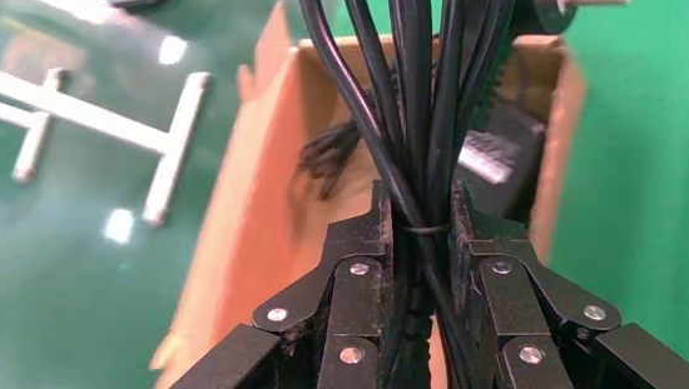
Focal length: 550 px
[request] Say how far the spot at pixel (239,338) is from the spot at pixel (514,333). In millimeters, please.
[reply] About 50 millimeters
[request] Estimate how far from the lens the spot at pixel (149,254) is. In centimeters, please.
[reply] About 156.2 centimeters
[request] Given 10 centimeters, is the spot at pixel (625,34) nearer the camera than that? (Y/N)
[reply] N
